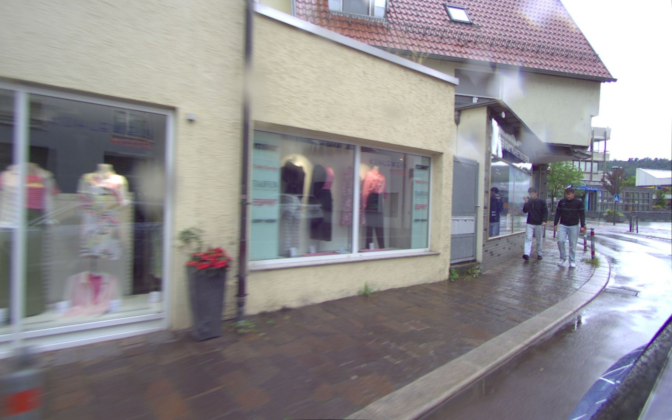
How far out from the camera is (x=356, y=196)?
18.0 feet

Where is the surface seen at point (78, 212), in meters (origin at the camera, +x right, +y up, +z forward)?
(-2.78, -0.07, 3.83)

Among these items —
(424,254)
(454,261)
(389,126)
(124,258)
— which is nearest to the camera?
(124,258)

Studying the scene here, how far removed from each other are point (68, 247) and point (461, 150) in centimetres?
718

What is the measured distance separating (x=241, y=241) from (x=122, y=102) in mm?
1853

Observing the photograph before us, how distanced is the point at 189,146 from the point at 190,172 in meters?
0.28

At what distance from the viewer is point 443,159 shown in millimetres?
6418

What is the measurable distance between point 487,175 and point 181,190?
6.09 meters

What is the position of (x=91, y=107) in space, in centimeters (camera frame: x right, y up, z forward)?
(-283, 111, 409)

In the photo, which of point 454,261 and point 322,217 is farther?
point 454,261

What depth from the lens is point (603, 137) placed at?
58297 millimetres

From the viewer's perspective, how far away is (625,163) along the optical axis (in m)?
40.4

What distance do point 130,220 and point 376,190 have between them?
3903 millimetres

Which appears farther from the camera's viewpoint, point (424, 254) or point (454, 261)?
point (454, 261)

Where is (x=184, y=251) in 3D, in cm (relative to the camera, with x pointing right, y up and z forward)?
(-161, -48, 380)

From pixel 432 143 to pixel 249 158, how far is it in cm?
345

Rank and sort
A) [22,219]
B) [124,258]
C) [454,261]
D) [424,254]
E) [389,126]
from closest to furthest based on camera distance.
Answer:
1. [22,219]
2. [124,258]
3. [389,126]
4. [424,254]
5. [454,261]

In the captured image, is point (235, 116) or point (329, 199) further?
point (329, 199)

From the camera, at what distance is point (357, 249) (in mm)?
5795

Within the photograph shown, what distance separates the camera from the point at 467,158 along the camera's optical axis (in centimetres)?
703

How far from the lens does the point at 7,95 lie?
3.16 metres

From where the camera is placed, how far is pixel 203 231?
3.99m

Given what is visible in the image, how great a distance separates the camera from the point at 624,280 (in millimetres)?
7162
